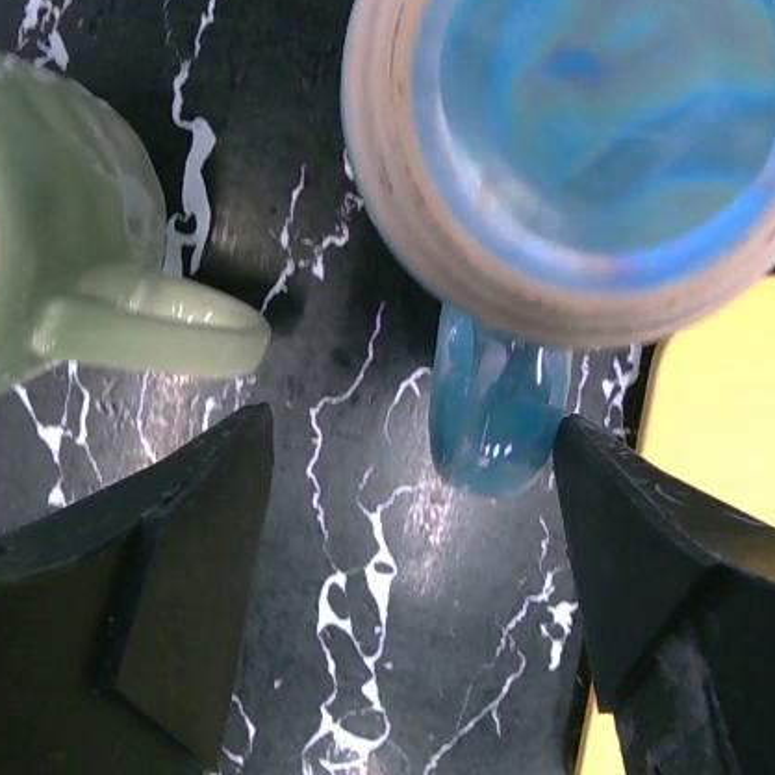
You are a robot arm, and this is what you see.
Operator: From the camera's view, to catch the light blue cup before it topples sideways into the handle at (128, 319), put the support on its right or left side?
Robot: left
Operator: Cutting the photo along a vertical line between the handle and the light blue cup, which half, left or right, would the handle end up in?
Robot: left
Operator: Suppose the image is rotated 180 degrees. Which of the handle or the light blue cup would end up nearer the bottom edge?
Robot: the light blue cup
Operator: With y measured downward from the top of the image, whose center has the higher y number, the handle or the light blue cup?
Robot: the handle
